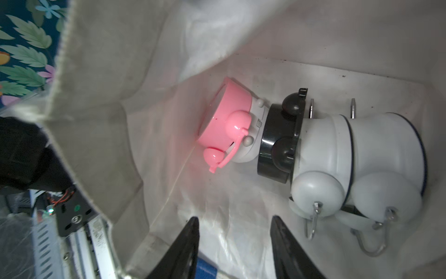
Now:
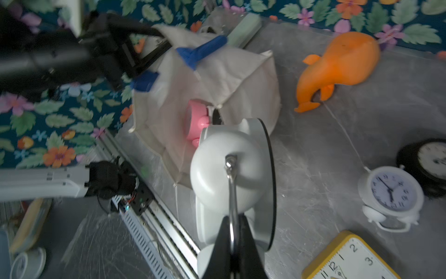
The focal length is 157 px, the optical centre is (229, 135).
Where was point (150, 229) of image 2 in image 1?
[72, 268]
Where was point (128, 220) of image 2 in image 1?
[42, 237]
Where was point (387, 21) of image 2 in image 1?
out of view
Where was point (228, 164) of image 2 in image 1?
moved
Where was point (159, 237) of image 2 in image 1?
out of view
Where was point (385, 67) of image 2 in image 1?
out of view
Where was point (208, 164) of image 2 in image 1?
moved
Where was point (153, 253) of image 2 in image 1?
out of view
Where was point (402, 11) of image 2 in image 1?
out of view
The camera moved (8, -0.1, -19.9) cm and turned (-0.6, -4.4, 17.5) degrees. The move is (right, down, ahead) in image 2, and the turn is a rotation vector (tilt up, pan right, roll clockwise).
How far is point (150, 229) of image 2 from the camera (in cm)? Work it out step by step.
In image 1: (72, 268)
Lens distortion: small, but non-square pixels can throw off triangulation
Estimated depth ≈ 46.4 cm
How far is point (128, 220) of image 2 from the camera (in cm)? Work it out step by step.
In image 1: (42, 237)
Lens distortion: small, but non-square pixels can throw off triangulation
Estimated depth ≈ 49.6 cm
